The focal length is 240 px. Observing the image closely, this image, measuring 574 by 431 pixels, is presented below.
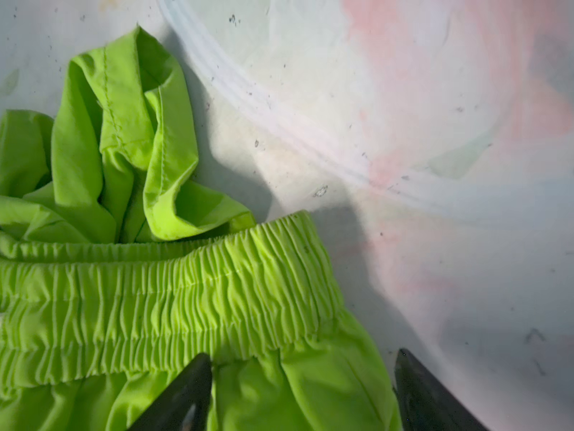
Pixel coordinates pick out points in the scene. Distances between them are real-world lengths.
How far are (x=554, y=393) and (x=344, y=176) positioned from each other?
0.393 ft

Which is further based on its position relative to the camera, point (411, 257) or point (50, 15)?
point (50, 15)

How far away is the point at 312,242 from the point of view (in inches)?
4.40

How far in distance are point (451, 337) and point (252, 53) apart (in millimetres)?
171

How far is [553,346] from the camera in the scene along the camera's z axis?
0.090 meters

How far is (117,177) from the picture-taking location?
0.511 ft

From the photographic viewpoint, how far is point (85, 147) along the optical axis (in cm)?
15.5

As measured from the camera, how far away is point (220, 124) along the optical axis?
150 mm

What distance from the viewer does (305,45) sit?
0.132 meters

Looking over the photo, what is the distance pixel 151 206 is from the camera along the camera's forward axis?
0.134 m

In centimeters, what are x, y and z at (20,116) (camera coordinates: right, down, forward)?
(-18.6, -6.5, 18.2)

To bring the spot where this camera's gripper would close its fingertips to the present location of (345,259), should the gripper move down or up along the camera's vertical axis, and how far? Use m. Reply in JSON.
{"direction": "up", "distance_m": 0.033}

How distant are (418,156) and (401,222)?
29mm

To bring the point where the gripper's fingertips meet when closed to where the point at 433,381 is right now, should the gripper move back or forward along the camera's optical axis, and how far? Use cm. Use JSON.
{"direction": "back", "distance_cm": 2.1}

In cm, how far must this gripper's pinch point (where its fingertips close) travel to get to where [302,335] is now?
1.2

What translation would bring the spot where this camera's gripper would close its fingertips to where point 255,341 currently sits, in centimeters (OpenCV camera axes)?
(-1.7, -0.2, 1.2)

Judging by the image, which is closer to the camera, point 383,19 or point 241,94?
point 383,19

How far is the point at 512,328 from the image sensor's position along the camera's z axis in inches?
3.75

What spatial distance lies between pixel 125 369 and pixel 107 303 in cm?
2.9

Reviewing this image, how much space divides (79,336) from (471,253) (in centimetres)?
17.8

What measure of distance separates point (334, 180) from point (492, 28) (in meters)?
0.088

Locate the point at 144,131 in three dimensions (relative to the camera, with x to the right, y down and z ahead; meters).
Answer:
(-0.083, -0.046, 0.149)

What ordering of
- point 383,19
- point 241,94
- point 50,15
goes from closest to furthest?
point 383,19 → point 241,94 → point 50,15

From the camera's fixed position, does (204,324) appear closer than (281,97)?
Yes

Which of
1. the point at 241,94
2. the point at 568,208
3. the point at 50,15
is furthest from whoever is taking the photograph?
the point at 50,15

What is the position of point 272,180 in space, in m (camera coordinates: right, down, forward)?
(-0.008, -0.018, 0.137)

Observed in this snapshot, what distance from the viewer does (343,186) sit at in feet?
0.401
